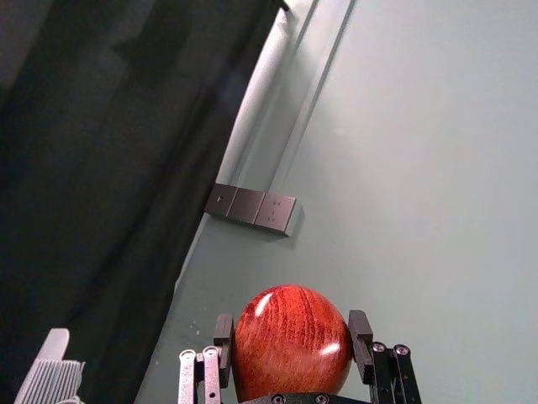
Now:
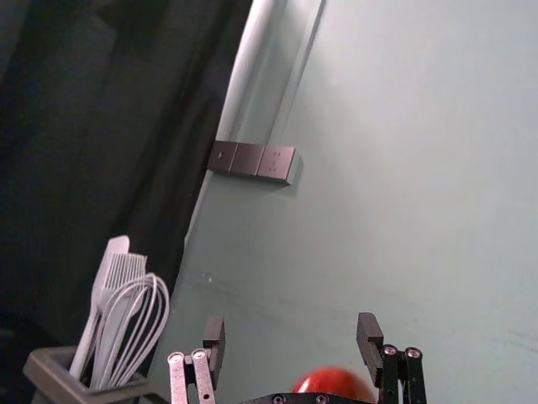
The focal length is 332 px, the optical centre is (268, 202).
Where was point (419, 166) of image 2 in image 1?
[426, 229]
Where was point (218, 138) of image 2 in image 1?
[217, 181]
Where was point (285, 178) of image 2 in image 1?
[284, 229]
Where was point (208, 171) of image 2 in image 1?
[205, 214]
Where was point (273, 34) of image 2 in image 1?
[282, 79]
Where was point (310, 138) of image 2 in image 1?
[312, 188]
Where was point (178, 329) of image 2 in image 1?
[159, 384]
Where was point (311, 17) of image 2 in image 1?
[320, 65]
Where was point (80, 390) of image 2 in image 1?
out of view
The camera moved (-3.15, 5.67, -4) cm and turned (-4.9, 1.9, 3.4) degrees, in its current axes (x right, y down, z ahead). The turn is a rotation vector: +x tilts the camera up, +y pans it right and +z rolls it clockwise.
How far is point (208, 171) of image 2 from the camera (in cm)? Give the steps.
Same point in image 1: (205, 214)
Lens distortion: small
Without the rotation = (205, 214) rotated by (4.9, -1.9, -3.4) degrees = (193, 190)
Disparity in y = 190 - 171 = 19 px
Pixels from centre = 190 - 202 = -12 px
Depth = (focal length * move down - pixels from centre * move ahead) / disparity = (332 * 5.67 - (-12) * (-4)) / 19 = (1882.44 - 48) / 19 = 1834.44 / 19 = 96.5 cm
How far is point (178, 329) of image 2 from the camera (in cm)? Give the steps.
Same point in image 1: (159, 384)
Lens distortion: small
Without the rotation = (159, 384) rotated by (4.9, -1.9, -3.4) degrees = (161, 357)
Disparity in y = 357 - 329 = 28 px
Pixels from centre = 357 - 202 = 155 px
Depth = (focal length * move down - pixels from centre * move ahead) / disparity = (332 * 5.67 - 155 * (-4)) / 28 = (1882.44 - (-620)) / 28 = 2502.44 / 28 = 89.4 cm
